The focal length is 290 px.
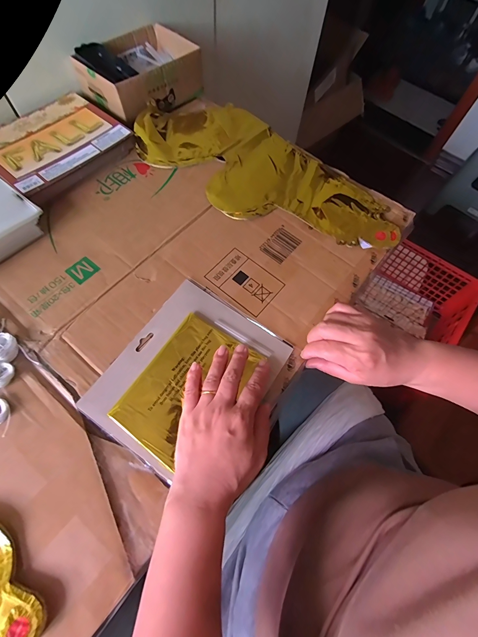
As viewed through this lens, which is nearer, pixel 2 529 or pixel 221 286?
pixel 2 529

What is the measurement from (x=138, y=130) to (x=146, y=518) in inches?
22.44

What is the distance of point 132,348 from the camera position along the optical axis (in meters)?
0.350

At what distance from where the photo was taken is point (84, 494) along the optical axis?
0.936ft

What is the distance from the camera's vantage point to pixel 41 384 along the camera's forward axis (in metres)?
0.327

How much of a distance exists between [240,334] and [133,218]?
0.782ft

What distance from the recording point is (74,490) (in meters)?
0.286

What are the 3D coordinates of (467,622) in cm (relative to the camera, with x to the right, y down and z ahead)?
(11.8, 15.7, 15.2)

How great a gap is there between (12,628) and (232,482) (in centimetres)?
20.6

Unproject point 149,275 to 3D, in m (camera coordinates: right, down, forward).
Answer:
(-0.120, -0.057, 0.392)

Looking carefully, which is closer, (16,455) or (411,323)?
(16,455)

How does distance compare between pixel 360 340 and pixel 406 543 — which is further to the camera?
pixel 360 340

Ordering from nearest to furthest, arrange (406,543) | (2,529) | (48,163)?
(406,543)
(2,529)
(48,163)

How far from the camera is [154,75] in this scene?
1.601 ft

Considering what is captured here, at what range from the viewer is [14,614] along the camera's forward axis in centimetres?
24.0

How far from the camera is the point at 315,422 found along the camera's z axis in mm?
489

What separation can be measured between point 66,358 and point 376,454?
16.64 inches

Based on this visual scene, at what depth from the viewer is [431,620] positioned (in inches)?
6.31

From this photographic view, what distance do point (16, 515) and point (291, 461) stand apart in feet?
1.135

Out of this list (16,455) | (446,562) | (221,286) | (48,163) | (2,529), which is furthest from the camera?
(48,163)

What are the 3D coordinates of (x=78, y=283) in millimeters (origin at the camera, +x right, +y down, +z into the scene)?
(-208, -45, 383)

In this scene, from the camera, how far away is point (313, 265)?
1.367 ft

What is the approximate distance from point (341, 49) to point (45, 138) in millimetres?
1502
